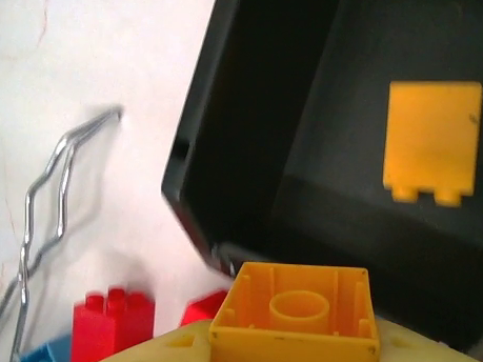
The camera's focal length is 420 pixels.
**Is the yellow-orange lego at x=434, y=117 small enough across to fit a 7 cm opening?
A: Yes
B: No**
A: Yes

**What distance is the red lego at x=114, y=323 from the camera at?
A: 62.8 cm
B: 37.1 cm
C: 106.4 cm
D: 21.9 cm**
D: 21.9 cm

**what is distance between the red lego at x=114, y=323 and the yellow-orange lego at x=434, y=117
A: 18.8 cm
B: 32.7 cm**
A: 18.8 cm

